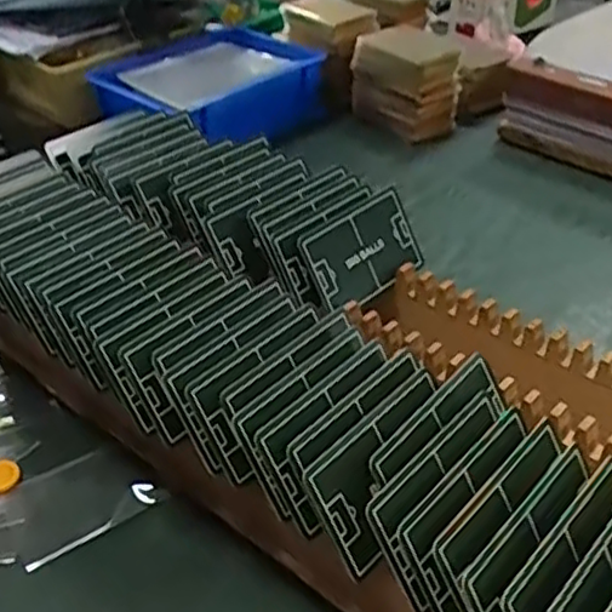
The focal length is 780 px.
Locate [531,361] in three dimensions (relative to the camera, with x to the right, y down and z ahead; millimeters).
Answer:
(120, 30, 413)

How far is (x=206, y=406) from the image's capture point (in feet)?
1.113

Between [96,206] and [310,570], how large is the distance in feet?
0.811

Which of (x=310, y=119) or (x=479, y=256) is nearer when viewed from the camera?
(x=479, y=256)

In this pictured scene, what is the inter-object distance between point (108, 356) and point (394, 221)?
0.642 ft

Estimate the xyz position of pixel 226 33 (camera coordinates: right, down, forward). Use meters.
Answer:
(-0.087, -0.296, 0.861)

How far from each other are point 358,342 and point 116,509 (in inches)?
6.51

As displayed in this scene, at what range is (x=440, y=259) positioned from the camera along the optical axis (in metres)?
0.598

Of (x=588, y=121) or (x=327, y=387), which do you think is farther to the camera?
(x=588, y=121)

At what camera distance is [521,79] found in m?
0.716

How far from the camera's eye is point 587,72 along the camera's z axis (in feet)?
2.260

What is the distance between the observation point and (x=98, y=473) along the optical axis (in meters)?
0.434

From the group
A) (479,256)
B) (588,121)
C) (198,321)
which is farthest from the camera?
(588,121)

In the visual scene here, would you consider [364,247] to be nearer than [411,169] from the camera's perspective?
Yes

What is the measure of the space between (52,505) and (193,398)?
0.455 ft

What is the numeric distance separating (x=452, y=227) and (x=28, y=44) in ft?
1.532

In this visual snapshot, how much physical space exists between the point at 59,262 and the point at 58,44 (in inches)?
17.73

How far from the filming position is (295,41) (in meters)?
0.847

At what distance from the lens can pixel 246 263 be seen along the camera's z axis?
45.4cm

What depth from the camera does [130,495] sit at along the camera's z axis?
41.9 centimetres

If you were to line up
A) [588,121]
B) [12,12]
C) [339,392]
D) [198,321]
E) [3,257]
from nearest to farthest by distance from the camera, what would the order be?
[339,392], [198,321], [3,257], [588,121], [12,12]

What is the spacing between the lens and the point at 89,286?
397mm

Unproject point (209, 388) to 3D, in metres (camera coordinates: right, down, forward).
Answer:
(-0.043, 0.036, 0.342)
